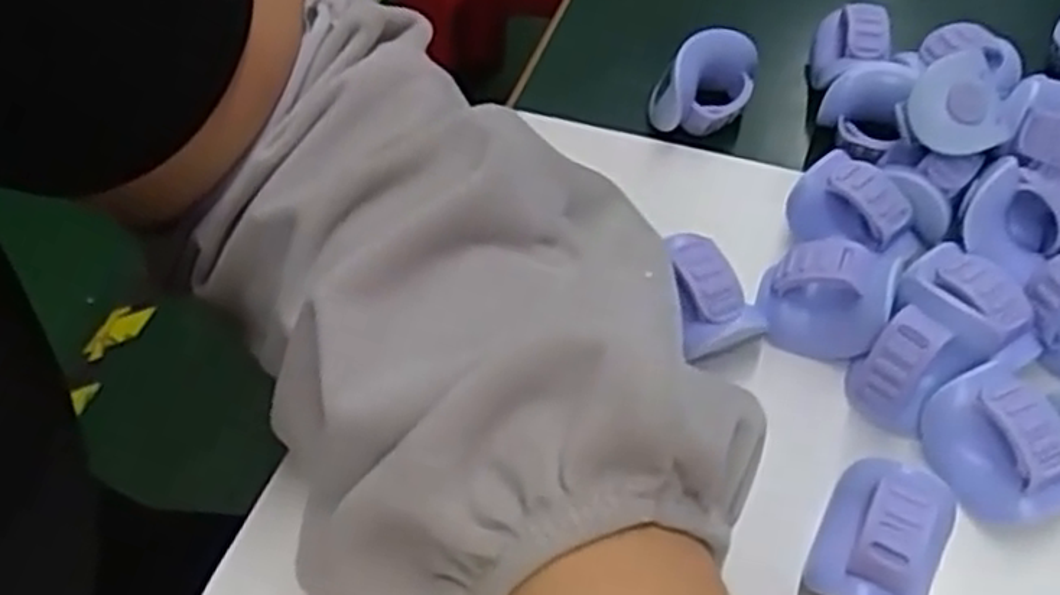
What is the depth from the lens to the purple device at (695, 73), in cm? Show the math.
Edges: (652, 90), (753, 89)
Real size across the view: about 3.6 cm
Size in pixels = sqrt((753 - 652)^2 + (90 - 89)^2) = 101 px
Focal length: about 950 px
Depth = focal length * real size / size in pixels = 950 * 3.6 / 101 = 33.9 cm
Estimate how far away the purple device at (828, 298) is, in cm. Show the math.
Edges: (756, 298), (893, 298)
Real size across the view: about 4.1 cm
Size in pixels = 893 - 756 = 137 px
Depth = focal length * real size / size in pixels = 950 * 4.1 / 137 = 28.4 cm
